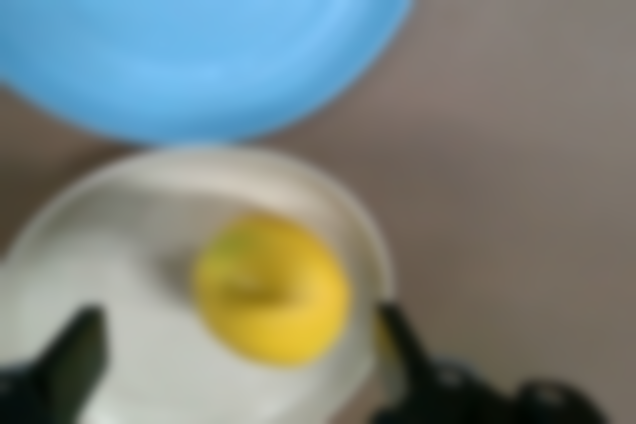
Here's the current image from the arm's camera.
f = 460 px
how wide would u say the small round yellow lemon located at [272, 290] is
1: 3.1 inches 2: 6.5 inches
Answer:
1
